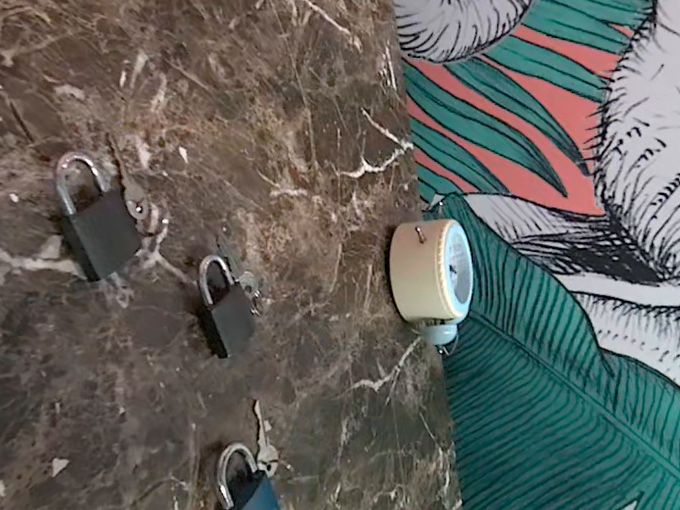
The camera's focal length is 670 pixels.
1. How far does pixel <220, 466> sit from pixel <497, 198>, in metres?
I'd say 0.470 metres.
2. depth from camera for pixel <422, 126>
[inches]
Approximately 30.0 inches.
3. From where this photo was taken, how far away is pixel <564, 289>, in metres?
The depth is 0.700 metres.
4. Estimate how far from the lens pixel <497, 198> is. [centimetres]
About 72.7 centimetres from the camera.
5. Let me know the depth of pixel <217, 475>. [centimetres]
35.2 centimetres or so.
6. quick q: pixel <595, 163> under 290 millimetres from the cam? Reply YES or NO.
NO
